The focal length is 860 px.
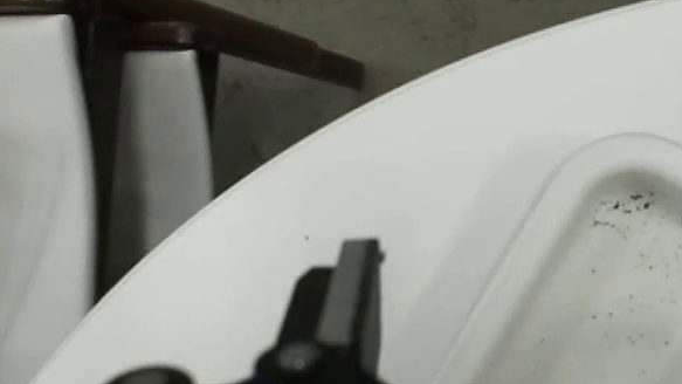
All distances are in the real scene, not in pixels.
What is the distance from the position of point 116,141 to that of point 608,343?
528 millimetres

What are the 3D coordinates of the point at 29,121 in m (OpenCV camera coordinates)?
(-0.215, -0.050, 0.631)

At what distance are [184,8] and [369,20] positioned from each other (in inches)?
17.18

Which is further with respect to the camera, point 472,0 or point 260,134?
point 260,134

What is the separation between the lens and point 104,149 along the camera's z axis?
0.687 metres

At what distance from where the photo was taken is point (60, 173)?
2.023ft

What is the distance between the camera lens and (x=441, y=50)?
1.166 metres

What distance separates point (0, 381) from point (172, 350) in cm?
30.8

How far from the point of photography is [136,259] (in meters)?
0.770

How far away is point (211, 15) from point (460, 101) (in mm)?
578

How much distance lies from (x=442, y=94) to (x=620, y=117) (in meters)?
0.070

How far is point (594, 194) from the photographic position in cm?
28.6

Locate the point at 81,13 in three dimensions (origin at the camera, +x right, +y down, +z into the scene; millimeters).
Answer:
(-179, -125, 623)

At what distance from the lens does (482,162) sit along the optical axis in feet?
1.083

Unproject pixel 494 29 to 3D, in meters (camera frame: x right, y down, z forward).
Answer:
(0.207, -0.219, 1.136)

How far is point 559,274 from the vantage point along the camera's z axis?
0.992ft

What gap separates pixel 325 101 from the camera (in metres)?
1.233

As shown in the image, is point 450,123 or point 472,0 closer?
point 450,123

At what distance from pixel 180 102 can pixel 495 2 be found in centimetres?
54.5

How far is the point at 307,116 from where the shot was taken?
1244 mm

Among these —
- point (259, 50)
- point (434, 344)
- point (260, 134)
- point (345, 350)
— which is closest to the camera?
point (345, 350)

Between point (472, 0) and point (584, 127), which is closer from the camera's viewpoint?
point (584, 127)

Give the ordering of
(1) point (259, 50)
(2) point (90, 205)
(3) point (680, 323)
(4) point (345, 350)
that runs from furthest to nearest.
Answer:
(1) point (259, 50), (2) point (90, 205), (3) point (680, 323), (4) point (345, 350)
